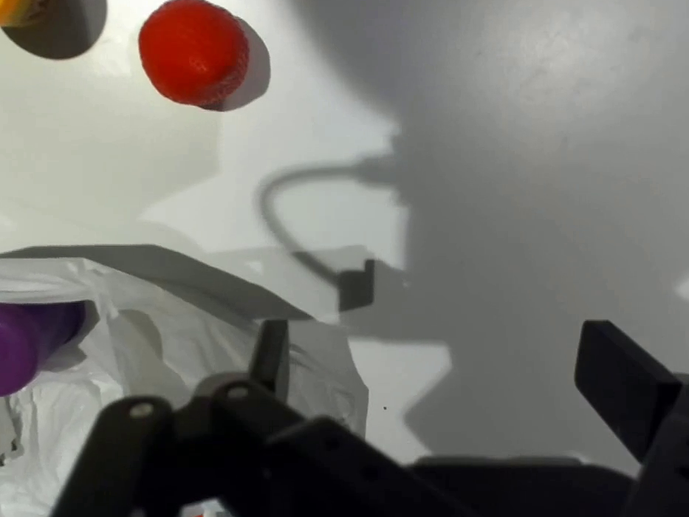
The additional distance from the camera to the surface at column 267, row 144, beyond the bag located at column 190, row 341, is 55 mm.
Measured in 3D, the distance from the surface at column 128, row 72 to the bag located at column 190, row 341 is 134 mm.
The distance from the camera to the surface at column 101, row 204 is 273 mm.
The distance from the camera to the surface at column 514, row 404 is 320 mm.
